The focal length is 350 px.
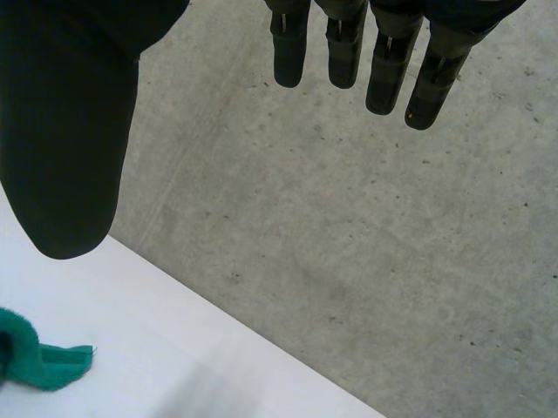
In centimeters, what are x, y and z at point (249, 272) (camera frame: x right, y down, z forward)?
(-5.2, 13.0, 67.9)

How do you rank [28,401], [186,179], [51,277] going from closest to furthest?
[28,401] → [51,277] → [186,179]

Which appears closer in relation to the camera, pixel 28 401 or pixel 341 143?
pixel 28 401

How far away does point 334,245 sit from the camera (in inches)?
25.44

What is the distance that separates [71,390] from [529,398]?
0.73 meters

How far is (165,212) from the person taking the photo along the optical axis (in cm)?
70.1

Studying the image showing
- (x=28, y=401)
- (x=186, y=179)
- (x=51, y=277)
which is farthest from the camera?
(x=186, y=179)

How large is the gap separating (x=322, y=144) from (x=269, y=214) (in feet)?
0.54

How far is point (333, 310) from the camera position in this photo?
25.84 inches

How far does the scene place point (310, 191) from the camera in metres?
0.65

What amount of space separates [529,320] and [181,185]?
686 millimetres

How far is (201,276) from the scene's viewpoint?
698mm

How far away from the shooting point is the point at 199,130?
675mm

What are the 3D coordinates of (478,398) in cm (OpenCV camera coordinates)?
(37.0, 35.2, 62.2)

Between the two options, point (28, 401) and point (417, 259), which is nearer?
point (28, 401)

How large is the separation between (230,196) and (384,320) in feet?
1.24

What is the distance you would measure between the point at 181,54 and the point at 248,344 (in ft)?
1.87

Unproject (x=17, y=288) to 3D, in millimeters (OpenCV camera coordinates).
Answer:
(-359, 114, 471)

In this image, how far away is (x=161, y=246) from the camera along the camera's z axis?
0.71m

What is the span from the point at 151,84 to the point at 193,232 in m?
0.31

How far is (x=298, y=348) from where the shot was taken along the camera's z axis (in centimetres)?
67.4

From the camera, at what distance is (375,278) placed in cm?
63.8

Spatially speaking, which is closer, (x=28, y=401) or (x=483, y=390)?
(x=28, y=401)
